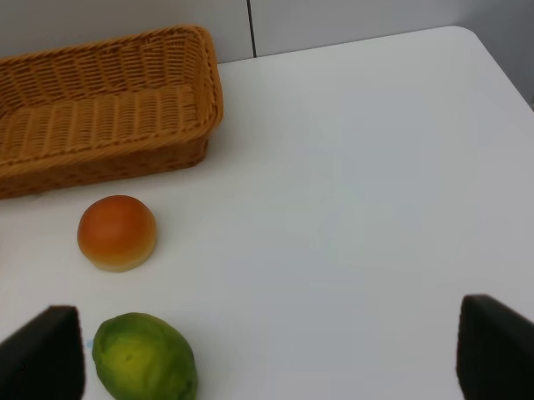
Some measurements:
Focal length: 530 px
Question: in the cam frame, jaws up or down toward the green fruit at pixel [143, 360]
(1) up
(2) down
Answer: (2)

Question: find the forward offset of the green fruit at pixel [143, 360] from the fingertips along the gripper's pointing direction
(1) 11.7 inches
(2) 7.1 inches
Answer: (2)

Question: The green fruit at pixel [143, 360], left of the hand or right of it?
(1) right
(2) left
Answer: (2)

